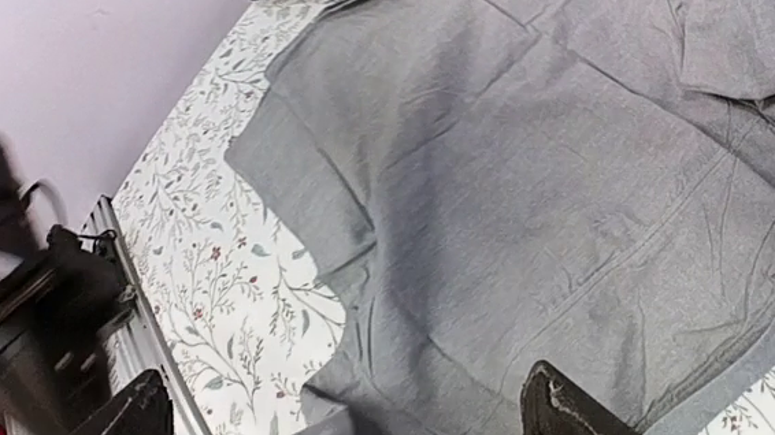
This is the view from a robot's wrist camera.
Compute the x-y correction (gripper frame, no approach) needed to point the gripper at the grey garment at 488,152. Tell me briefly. Go 13 centimetres to the right and 7 centimetres down.
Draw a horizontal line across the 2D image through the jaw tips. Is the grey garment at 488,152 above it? Yes.
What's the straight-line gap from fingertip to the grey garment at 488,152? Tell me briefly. About 32 centimetres from the grey garment at 488,152.
